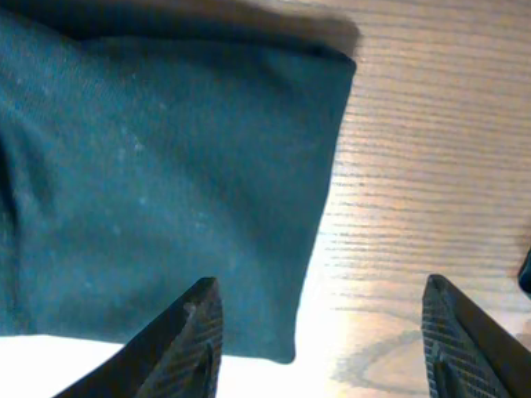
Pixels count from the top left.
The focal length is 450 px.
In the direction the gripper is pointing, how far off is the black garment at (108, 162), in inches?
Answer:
roughly 3 inches
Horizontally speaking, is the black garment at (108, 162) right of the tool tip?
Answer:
no
